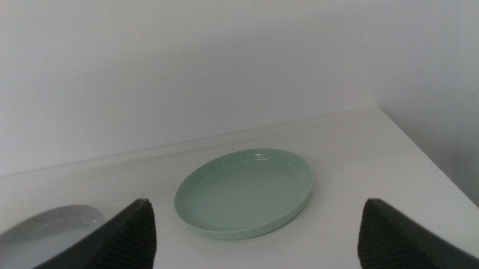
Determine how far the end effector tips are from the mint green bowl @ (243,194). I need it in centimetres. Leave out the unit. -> 33.5
